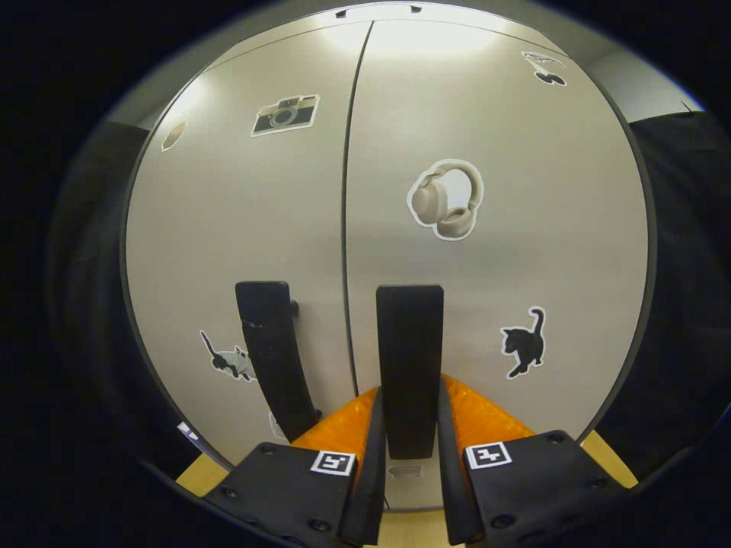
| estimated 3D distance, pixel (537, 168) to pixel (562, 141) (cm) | 5 |
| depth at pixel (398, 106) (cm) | 13 |
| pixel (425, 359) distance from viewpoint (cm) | 11 |
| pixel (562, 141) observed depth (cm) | 11 |
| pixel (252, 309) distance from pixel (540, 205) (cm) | 19 |
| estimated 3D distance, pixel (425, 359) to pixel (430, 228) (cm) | 8 |
